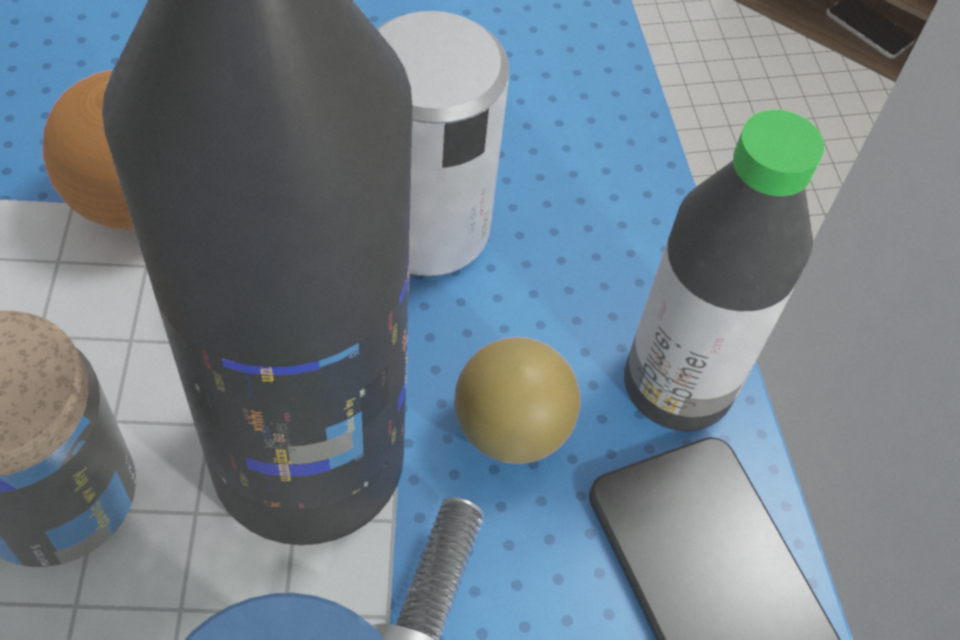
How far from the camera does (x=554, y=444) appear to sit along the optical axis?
50.4cm

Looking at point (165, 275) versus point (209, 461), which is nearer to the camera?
point (165, 275)

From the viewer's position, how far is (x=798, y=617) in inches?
19.45

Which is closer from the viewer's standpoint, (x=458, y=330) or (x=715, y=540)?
(x=715, y=540)

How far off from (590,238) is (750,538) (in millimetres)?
179

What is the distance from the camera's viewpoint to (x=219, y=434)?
16.95 inches

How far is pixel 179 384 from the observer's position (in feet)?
1.780

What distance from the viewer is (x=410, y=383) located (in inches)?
21.75

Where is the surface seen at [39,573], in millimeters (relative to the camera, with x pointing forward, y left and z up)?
(490, 187, -108)

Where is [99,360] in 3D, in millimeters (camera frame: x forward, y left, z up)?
(547, 180, -19)

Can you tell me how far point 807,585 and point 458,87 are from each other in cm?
26.3

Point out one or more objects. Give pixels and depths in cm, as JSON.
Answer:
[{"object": "bottle", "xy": [725, 275], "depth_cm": 44.5}, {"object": "bolt", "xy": [437, 573], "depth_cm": 47.3}]

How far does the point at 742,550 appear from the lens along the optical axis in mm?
509

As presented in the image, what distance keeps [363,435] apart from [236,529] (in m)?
0.104

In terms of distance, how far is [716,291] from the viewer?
45.3 centimetres

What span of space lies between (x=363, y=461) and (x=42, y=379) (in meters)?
0.124

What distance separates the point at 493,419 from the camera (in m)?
0.494

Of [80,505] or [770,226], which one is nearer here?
[770,226]
